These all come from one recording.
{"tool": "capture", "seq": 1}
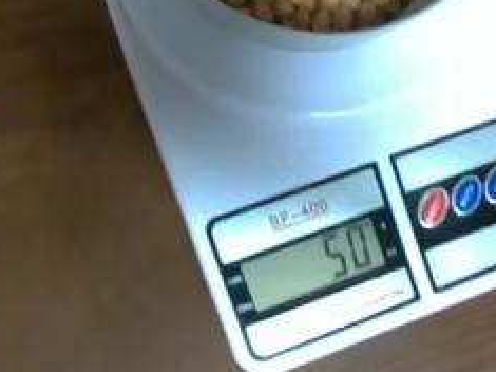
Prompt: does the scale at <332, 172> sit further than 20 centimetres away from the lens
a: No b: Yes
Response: b

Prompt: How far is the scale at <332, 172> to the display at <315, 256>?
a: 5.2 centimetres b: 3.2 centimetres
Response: b

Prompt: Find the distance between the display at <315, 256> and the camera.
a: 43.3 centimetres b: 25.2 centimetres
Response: b

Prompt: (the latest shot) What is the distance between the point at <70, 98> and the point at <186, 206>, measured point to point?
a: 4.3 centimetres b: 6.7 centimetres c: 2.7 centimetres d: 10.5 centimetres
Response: b

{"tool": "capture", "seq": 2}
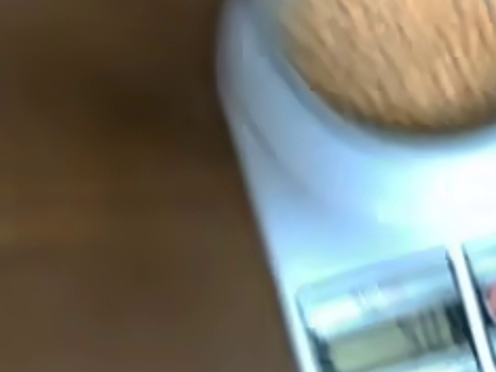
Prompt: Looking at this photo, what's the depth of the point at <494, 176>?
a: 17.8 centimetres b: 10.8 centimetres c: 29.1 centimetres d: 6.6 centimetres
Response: c

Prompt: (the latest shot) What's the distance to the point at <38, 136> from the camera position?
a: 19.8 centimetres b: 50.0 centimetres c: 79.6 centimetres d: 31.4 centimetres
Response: d

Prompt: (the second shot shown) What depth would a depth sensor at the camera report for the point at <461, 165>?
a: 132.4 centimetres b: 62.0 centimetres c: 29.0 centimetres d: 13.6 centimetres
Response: c

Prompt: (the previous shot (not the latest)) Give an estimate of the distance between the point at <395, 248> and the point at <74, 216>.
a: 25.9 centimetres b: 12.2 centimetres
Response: b

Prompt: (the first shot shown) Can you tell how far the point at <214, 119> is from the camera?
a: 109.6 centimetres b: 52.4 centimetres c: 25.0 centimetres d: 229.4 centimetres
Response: c

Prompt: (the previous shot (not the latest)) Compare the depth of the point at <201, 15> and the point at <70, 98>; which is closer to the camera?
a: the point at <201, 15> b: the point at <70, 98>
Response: a

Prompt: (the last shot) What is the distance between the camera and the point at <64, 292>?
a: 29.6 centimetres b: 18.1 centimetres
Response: a

